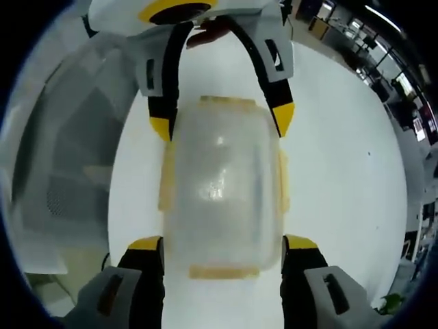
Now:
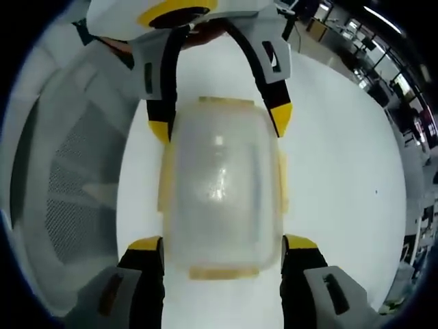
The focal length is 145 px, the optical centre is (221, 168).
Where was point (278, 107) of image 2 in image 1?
on the gripper
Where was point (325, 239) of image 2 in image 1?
[317, 179]
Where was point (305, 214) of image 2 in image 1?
[291, 147]
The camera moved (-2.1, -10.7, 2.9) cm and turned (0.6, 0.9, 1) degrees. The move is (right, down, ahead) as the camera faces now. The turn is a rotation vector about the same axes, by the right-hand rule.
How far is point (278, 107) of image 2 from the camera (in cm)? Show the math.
In image 1: it moves with the camera, so can't triangulate
Estimated depth ≈ 11.0 cm
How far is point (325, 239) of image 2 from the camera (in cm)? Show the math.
In image 1: (317, 179)
Lens distortion: too large to triangulate
Estimated depth ≈ 18.3 cm
